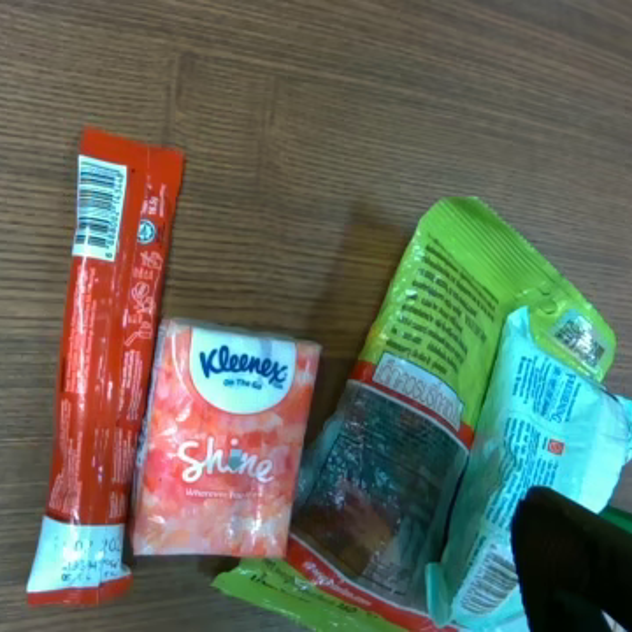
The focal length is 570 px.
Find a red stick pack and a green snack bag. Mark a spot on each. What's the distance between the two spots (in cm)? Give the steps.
Red stick pack: pixel (129, 185), depth ≈ 18.7 cm
Green snack bag: pixel (385, 457), depth ≈ 20.6 cm
Difference across the image ≈ 13.0 cm
Depth difference = 20.6 − 18.7 = 1.9 cm
Distance = √(difference across the image² + depth difference²) = √(13.0² + 1.9²) = 13.1 cm
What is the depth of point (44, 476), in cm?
18.9
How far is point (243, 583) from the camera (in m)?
0.21
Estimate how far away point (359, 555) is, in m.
0.20
